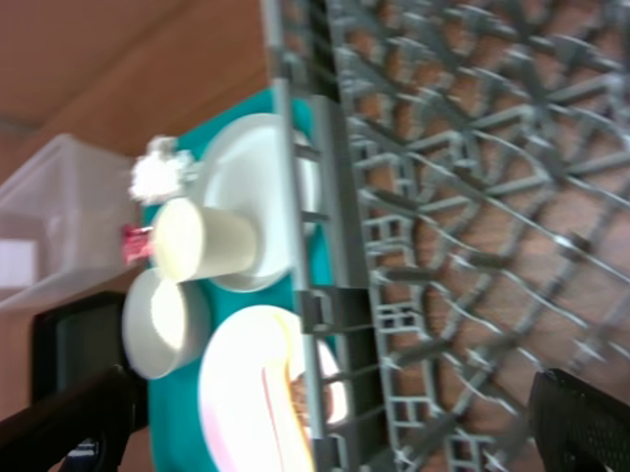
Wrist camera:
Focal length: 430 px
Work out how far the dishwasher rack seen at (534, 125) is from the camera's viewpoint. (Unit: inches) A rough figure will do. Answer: 12 in.
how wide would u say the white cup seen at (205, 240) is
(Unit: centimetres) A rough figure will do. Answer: 6 cm.
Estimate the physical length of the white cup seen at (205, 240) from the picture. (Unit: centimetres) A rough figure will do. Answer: 10 cm.
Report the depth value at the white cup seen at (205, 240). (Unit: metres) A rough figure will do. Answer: 0.37 m.
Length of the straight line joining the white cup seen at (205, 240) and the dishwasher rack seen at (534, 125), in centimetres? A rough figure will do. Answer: 27 cm.
